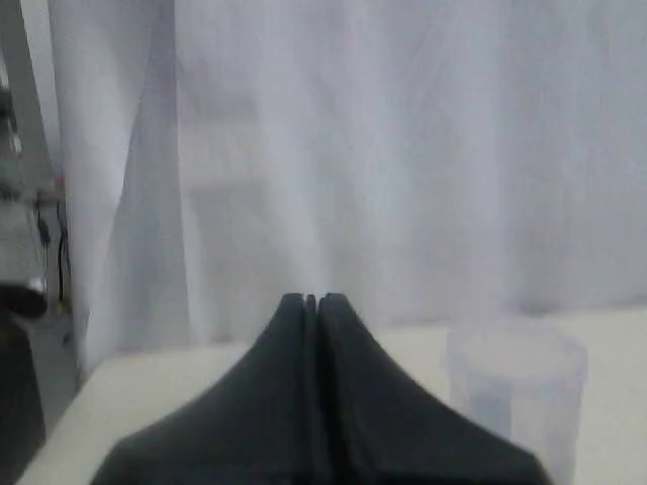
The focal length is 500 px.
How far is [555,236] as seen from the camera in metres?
0.710

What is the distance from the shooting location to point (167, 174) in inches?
25.87

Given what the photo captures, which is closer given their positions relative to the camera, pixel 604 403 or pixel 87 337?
pixel 604 403

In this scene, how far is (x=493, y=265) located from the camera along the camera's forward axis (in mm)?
715

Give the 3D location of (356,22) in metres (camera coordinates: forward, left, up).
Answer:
(0.625, -0.043, 0.247)

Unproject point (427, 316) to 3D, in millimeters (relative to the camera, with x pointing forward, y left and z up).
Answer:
(673, -142, -131)

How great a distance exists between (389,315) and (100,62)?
48.8 cm

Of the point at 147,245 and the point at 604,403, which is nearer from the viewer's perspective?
the point at 604,403

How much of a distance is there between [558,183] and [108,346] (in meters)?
0.652

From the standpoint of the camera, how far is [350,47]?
0.633 metres

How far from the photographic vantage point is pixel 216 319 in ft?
2.334

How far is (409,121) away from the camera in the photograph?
2.169 feet

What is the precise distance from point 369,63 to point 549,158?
0.278 meters

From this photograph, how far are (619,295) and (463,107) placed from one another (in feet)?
1.211

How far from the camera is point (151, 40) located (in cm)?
61.7

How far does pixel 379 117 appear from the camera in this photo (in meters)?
0.658

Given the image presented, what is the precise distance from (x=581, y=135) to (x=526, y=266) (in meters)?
0.193

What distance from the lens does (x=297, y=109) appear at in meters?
0.649

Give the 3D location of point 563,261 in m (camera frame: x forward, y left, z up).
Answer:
(0.719, -0.347, -0.059)

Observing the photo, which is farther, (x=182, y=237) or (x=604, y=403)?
(x=182, y=237)

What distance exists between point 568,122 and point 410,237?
0.258 metres
